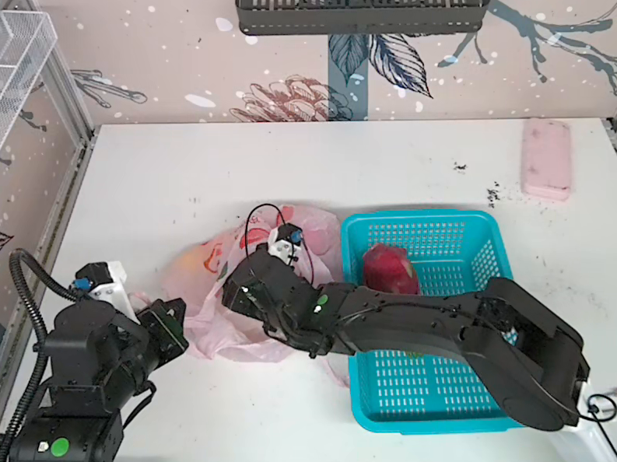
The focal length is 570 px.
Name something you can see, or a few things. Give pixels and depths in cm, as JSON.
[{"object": "teal plastic basket", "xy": [397, 390], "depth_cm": 87.1}, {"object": "red dragon fruit", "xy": [387, 268], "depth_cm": 91.8}, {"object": "pink plastic bag", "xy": [193, 278], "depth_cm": 93.2}]
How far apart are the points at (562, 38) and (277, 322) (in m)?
0.824
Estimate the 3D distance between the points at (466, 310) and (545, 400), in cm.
10.4
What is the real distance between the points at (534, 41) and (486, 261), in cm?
48.9
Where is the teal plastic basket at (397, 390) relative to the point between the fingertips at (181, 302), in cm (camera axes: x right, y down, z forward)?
30.4, 16.1, 11.2
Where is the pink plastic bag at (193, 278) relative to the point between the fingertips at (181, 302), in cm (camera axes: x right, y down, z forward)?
-2.4, -0.1, 17.3
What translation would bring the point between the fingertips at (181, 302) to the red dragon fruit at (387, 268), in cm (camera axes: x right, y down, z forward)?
29.3, -1.8, 15.9
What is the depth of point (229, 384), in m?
0.879
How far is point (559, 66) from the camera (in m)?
1.188
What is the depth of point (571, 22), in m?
1.111
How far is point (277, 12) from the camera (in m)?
0.955
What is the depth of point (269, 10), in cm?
95.7
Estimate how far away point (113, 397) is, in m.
0.577
